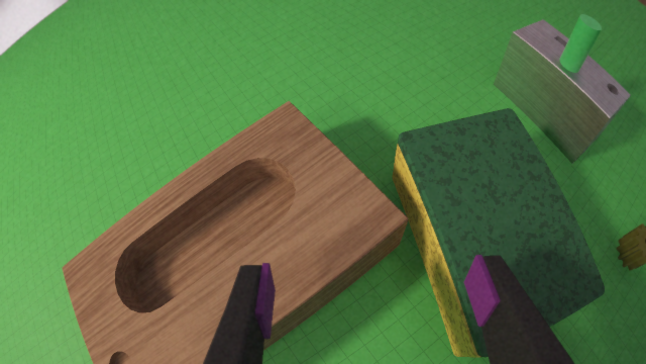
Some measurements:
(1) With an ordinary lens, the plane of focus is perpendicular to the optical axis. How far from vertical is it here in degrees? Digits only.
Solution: 61
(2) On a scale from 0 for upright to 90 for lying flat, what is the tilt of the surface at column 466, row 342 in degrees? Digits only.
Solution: 1
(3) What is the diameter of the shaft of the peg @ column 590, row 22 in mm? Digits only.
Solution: 14
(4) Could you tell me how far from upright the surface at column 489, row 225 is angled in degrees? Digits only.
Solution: 90
